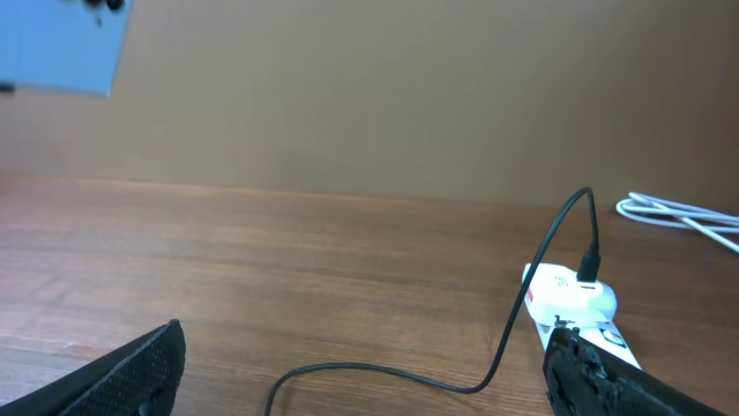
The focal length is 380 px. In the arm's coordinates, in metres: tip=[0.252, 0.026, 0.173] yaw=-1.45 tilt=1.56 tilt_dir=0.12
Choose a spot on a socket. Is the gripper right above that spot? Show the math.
Socket: at (572, 302)
Going straight down, the gripper lands: below the picture
Error right in the picture ≈ 0.176 m
Error up in the picture ≈ 0.183 m
Picture right, in the arm's axes = (cos(yaw), sin(yaw)) = (cos(-1.45), sin(-1.45)) = (0.121, -0.993)
Picture up, in the arm's axes = (-sin(yaw), cos(yaw)) = (0.993, 0.121)
Move = error right · picture right + error up · picture up = 0.176 · (0.121, -0.993) + 0.183 · (0.993, 0.121) = (0.203, -0.153) m
Target = tip + move = (0.252, 0.026) + (0.203, -0.153) = (0.455, -0.127) m
Distance to move = √(0.203² + (-0.153)²) = 0.254 m
Lined up (within 0.02 m)? 0.254 ≥ 0.02, so no
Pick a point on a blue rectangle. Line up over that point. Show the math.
Blue rectangle: at (64, 47)
Going straight down, the gripper lands: below the picture
Error right in the picture ≈ -0.167 m
Error up in the picture ≈ 0.149 m
Picture right, in the arm's axes = (cos(yaw), sin(yaw)) = (cos(-1.45), sin(-1.45)) = (0.121, -0.993)
Picture up, in the arm's axes = (-sin(yaw), cos(yaw)) = (0.993, 0.121)
Move = error right · picture right + error up · picture up = -0.167 · (0.121, -0.993) + 0.149 · (0.993, 0.121) = (0.128, 0.184) m
Target = tip + move = (0.252, 0.026) + (0.128, 0.184) = (0.380, 0.210) m
Distance to move = √(0.128² + 0.184²) = 0.224 m
Lined up to begin with (within 0.02 m)? 0.224 ≥ 0.02, so no
